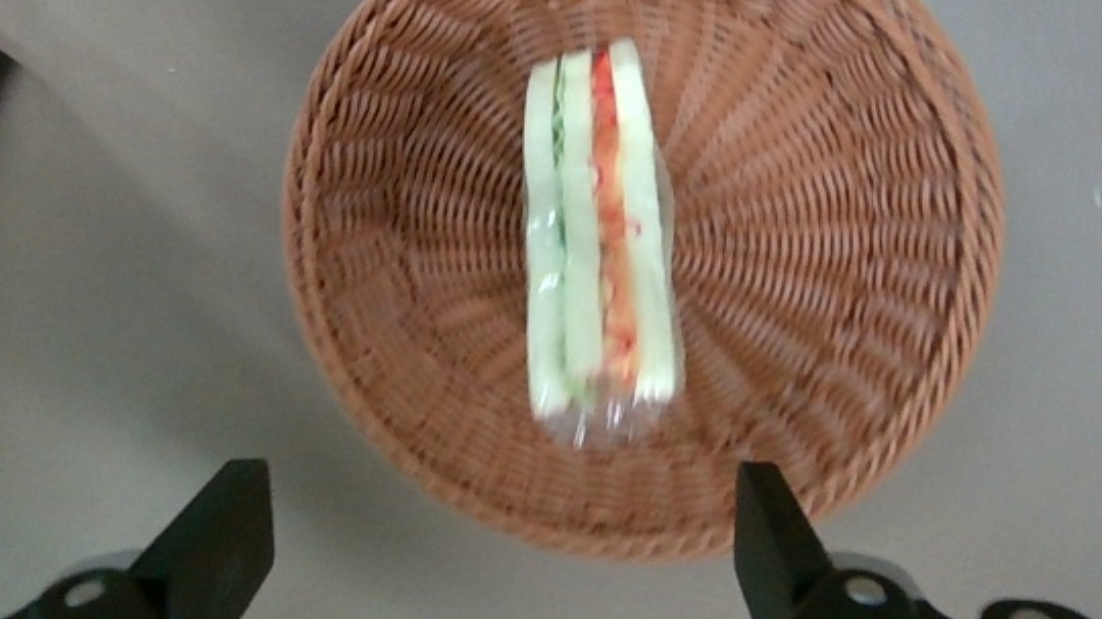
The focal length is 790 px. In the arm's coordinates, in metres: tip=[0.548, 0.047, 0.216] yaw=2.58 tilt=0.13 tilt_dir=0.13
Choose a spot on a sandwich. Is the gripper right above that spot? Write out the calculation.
Sandwich: at (598, 240)
Spot straight below the gripper: (564, 287)
Gap right in the picture ≈ 0.011 m
Gap up in the picture ≈ 0.014 m
Picture right, in the arm's axes = (cos(yaw), sin(yaw)) = (cos(2.58), sin(2.58)) = (-0.846, 0.533)
Picture up, in the arm's axes = (-sin(yaw), cos(yaw)) = (-0.533, -0.846)
Move = gap right * picture right + gap up * picture up = 0.011 * (-0.846, 0.533) + 0.014 * (-0.533, -0.846) = (-0.017, -0.006) m
Target = tip + move = (0.548, 0.047) + (-0.017, -0.006) = (0.531, 0.041) m
Distance to move = sqrt((-0.017)^2 + (-0.006)^2) = 0.018 m
Lined up (within 0.02 m)? 0.018 < 0.02, so yes
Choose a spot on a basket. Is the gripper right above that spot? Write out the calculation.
Basket: at (829, 188)
Spot straight below the gripper: (564, 287)
Gap right in the picture ≈ 0.110 m
Gap up in the picture ≈ 0.017 m
Picture right, in the arm's axes = (cos(yaw), sin(yaw)) = (cos(2.58), sin(2.58)) = (-0.846, 0.533)
Picture up, in the arm's axes = (-sin(yaw), cos(yaw)) = (-0.533, -0.846)
Move = gap right * picture right + gap up * picture up = 0.110 * (-0.846, 0.533) + 0.017 * (-0.533, -0.846) = (-0.102, 0.044) m
Target = tip + move = (0.548, 0.047) + (-0.102, 0.044) = (0.446, 0.091) m
Distance to move = sqrt((-0.102)^2 + 0.044^2) = 0.111 m
Lined up (within 0.02 m)? 0.111 >= 0.02, so no
